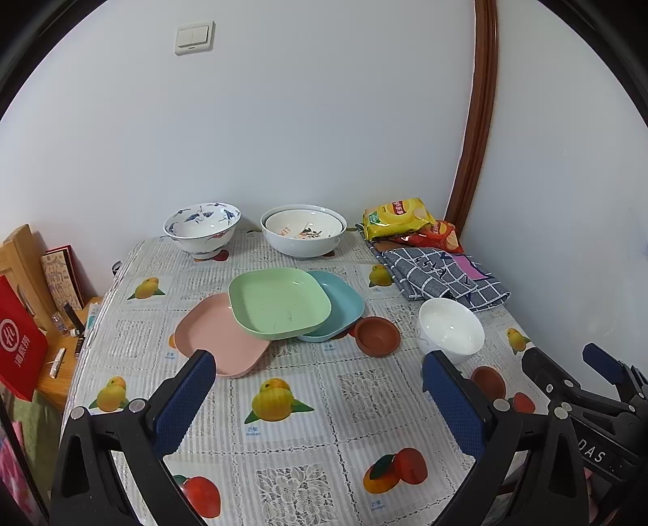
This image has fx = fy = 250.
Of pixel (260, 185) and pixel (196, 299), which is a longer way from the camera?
pixel (260, 185)
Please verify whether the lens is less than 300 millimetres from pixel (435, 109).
no
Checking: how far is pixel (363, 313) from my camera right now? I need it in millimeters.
431 millimetres
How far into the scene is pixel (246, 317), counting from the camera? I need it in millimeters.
346 millimetres
